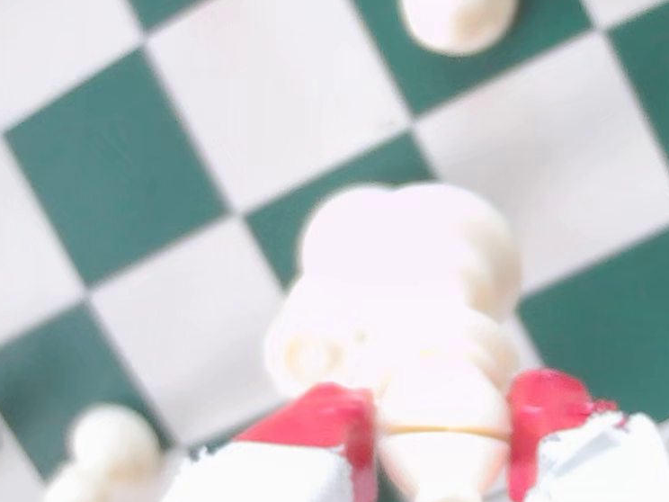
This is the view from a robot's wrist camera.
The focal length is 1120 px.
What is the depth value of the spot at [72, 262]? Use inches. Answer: 8.5 inches
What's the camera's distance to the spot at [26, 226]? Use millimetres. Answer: 214 millimetres
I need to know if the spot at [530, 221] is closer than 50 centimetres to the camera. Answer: Yep
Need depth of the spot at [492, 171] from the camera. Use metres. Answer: 0.195 metres
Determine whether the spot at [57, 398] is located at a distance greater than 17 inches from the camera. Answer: Nope
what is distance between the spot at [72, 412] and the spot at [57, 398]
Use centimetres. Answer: 0.4 centimetres
